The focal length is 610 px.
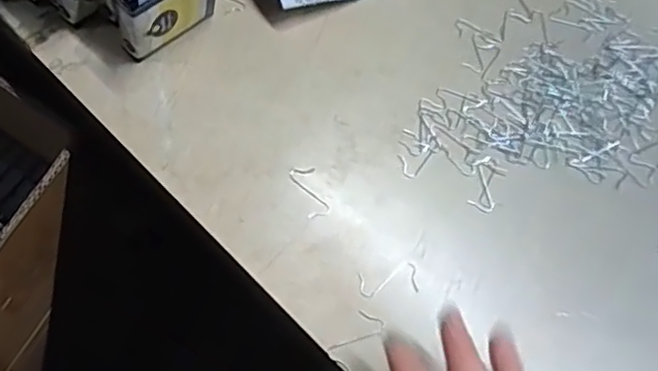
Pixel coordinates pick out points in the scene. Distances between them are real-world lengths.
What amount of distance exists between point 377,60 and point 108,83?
192 mm

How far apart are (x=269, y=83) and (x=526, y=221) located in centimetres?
18.7

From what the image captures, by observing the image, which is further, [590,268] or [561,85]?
[561,85]

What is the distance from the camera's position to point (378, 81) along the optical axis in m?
0.432

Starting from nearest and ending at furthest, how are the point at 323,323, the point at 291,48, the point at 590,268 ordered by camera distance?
the point at 323,323
the point at 590,268
the point at 291,48

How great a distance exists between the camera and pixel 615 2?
495mm

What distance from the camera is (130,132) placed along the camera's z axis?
39.0cm

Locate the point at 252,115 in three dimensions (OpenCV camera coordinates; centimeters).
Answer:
(-5.3, -4.8, 41.3)

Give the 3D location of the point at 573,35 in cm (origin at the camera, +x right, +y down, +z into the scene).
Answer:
(17.6, -11.1, 47.3)

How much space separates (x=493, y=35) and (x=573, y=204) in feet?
0.452

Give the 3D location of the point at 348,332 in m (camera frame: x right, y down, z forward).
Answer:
(0.009, 0.080, 0.350)

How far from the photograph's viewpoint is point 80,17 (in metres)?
0.419

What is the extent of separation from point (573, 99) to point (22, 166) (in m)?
0.457

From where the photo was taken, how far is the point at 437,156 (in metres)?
0.411

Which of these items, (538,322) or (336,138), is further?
(336,138)

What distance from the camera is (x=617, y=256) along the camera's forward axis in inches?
15.43

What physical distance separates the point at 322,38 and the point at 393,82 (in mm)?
62

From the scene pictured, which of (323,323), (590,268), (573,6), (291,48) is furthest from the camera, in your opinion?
(573,6)

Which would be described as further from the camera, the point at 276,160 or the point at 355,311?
the point at 276,160

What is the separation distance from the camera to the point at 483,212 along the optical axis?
397mm

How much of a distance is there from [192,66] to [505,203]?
22.6 centimetres

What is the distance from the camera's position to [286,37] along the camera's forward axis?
447mm

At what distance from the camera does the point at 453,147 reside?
416 millimetres
